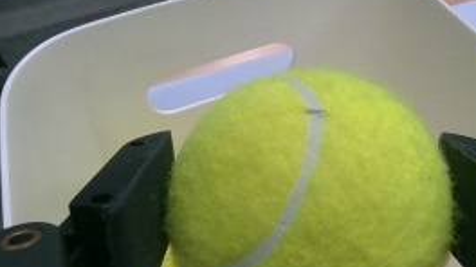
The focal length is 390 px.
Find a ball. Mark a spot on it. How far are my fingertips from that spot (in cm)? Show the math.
Where the fingertips would meet: pixel (296, 176), depth ≈ 10.8 cm
Ball: pixel (309, 217), depth ≈ 7.7 cm
Forward = object depth - fingertip depth = 7.7 - 10.8 = -3.1 cm
Right of the fingertips ≈ 0.1 cm
Down from the fingertips ≈ 0.9 cm
Total distance = √(forward² + right² + down²) = √((-3.1)² + 0.1² + 0.9²) = 3.2 cm
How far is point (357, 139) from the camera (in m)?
0.080
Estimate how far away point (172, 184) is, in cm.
9.8
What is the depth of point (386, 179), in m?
0.079
